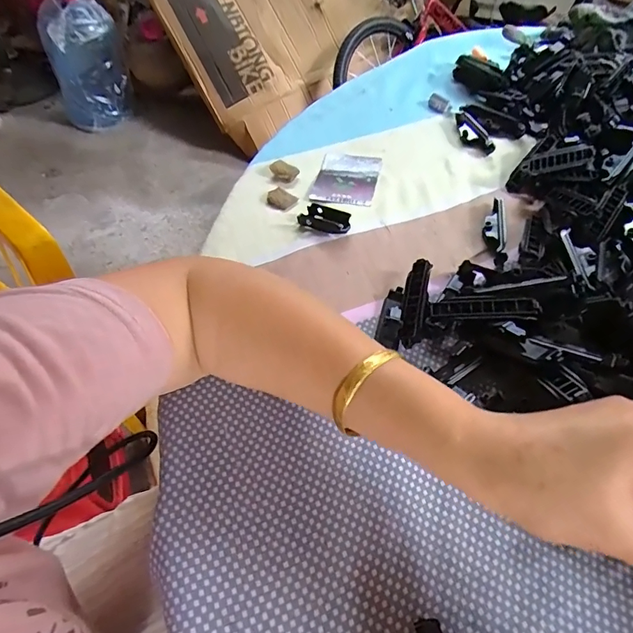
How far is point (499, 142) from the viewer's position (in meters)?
0.505

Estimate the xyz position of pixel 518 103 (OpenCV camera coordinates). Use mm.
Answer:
(240, -253, 526)

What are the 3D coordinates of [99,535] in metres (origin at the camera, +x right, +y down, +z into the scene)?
(-0.177, 0.178, 0.361)

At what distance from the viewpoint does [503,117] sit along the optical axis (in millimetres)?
531

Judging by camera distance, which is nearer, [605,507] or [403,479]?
[605,507]

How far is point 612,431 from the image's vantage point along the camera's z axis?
0.593ft

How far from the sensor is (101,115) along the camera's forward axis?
209.0cm

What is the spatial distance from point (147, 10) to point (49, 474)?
8.687 feet

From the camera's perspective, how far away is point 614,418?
0.603ft

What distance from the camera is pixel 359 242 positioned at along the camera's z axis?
398mm

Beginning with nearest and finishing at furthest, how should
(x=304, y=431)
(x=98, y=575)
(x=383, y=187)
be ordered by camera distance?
(x=304, y=431), (x=98, y=575), (x=383, y=187)

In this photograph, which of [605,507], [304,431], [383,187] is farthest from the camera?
[383,187]

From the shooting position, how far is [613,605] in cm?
24.9

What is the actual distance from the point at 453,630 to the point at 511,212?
36.0 centimetres

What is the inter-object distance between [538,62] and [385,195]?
0.302 meters

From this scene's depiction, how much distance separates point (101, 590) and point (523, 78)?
2.263 feet

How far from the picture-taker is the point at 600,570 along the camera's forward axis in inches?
10.17

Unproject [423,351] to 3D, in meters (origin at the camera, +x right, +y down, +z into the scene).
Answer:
(0.082, 0.027, 0.341)

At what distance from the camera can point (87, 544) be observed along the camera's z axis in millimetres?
362

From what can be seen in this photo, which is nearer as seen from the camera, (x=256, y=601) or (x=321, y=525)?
(x=256, y=601)

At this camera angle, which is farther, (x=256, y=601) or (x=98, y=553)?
(x=98, y=553)

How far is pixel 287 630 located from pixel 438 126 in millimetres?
514

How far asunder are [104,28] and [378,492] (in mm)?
2392
